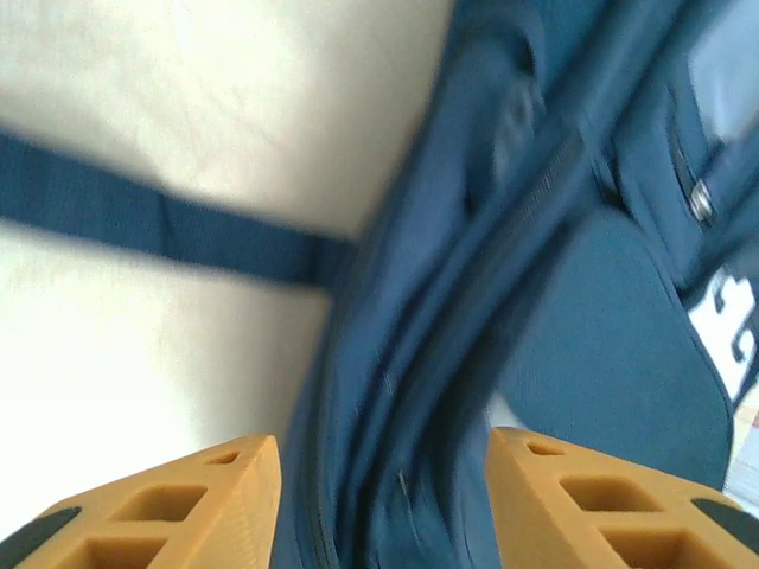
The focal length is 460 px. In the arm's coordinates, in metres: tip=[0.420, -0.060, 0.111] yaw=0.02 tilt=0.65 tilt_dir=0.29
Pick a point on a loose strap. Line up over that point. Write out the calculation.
Loose strap: at (154, 219)
Where the gripper would land: (224, 316)
Gap right in the image ≈ -0.019 m
Gap up in the image ≈ 0.036 m
Image right, in the arm's axes = (cos(yaw), sin(yaw)) = (cos(0.02), sin(0.02)) = (1.000, 0.020)
Image up, in the arm's axes = (-sin(yaw), cos(yaw)) = (-0.020, 1.000)
Move = gap right × image right + gap up × image up = -0.019 × (1.000, 0.020) + 0.036 × (-0.020, 1.000) = (-0.020, 0.036) m
Target = tip + move = (0.420, -0.060) + (-0.020, 0.036) = (0.400, -0.024) m
Distance to move = √((-0.020)² + 0.036²) = 0.041 m
Lined up before the move (within 0.02 m)? 0.041 ≥ 0.02, so no
